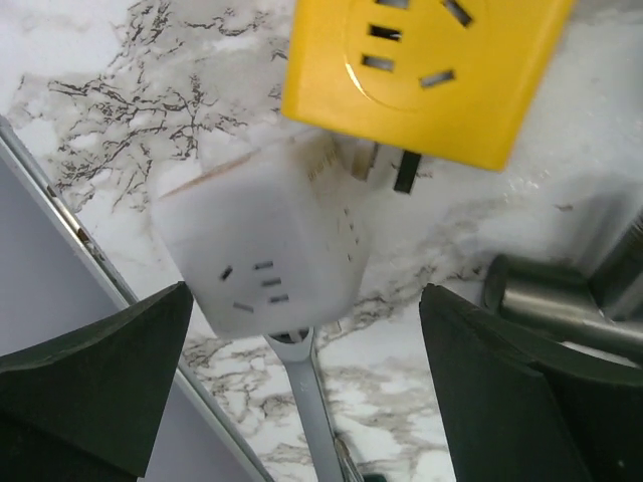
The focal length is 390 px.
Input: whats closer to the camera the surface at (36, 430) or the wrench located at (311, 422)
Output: The surface at (36, 430).
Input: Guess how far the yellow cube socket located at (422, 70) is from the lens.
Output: Approximately 8.8 centimeters.
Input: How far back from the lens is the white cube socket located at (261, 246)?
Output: Approximately 12.2 centimeters.
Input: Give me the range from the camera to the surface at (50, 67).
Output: Approximately 17.8 centimeters.
